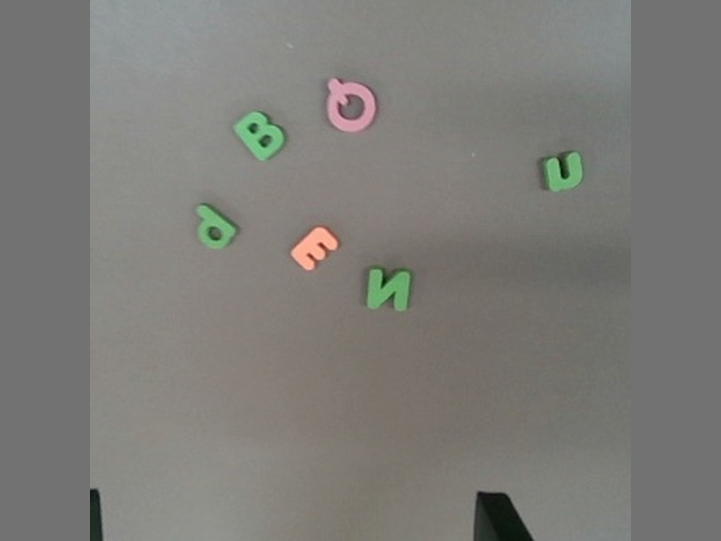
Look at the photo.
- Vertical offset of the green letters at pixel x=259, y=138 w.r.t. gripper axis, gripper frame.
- up 14.2 cm
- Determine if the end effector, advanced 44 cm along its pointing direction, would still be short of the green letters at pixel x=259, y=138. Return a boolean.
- false
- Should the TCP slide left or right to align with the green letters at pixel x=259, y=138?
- left
